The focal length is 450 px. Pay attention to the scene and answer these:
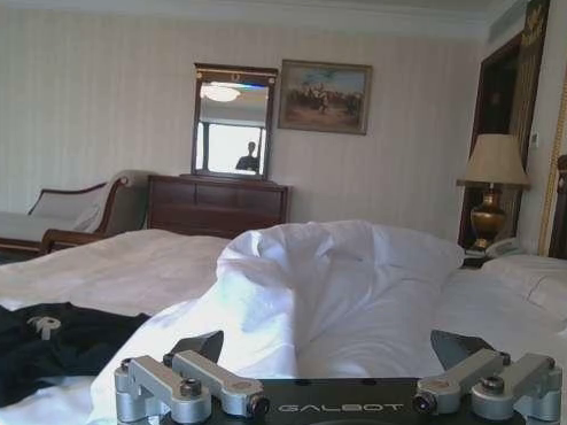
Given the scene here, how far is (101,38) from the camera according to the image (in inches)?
164.52

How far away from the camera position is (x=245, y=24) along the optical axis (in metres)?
4.062

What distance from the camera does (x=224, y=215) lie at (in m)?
3.709

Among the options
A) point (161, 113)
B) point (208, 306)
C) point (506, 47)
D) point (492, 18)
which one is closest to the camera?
point (208, 306)

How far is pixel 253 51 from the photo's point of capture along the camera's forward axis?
4073 millimetres

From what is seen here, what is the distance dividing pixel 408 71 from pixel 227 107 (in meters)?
1.612

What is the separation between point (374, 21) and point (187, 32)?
164.5cm

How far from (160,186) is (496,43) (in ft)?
9.659

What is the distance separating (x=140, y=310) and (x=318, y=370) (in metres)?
0.555

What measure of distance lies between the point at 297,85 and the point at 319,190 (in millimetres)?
940

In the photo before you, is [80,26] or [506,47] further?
[80,26]

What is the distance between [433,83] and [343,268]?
138.07 inches

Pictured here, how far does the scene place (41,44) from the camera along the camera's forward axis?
422.9 centimetres

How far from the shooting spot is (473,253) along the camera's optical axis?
8.467ft

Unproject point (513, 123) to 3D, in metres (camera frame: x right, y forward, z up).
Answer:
(1.558, 3.019, 0.602)

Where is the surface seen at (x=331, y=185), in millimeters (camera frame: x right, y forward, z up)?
(432, 4085, 240)

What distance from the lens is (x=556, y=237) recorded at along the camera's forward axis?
2.215 m

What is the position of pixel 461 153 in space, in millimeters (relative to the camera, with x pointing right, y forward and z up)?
(1580, 3963, 522)

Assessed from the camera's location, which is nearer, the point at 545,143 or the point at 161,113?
the point at 545,143

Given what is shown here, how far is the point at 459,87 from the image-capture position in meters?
3.933

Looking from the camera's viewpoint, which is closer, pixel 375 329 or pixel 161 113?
pixel 375 329

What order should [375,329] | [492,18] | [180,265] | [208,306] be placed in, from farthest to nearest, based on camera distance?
[492,18] > [180,265] > [375,329] > [208,306]

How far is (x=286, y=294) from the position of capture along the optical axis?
51.2 centimetres
